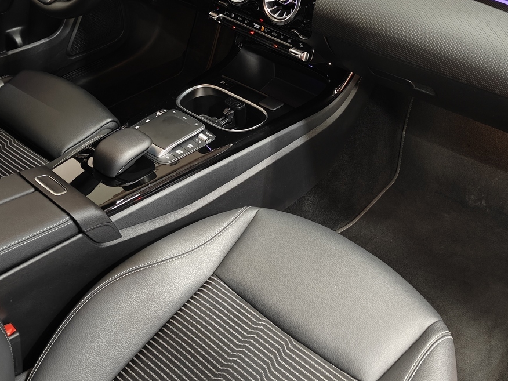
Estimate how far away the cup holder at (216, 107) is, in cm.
110.5
